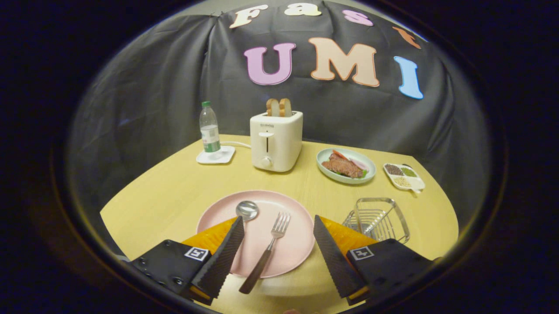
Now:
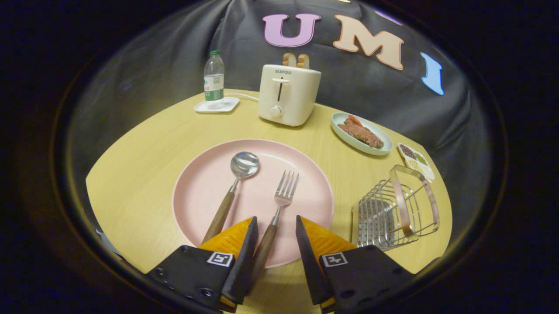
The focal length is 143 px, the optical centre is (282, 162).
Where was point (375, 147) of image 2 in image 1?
[356, 178]
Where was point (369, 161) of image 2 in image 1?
[354, 190]
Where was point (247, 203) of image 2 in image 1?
[251, 237]
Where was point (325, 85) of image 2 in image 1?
[310, 121]
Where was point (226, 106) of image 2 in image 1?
[224, 155]
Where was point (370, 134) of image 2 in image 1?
[351, 166]
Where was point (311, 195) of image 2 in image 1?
[300, 230]
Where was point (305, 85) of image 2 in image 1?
[287, 134]
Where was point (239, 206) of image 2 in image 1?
[245, 239]
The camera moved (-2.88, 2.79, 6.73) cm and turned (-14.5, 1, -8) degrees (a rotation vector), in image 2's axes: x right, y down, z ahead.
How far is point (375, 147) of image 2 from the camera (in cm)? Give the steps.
In image 1: (356, 178)
Lens distortion: too large to triangulate
Depth ≈ 29.0 cm
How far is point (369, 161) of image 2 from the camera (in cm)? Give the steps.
In image 1: (354, 190)
Lens distortion: too large to triangulate
Depth ≈ 30.1 cm
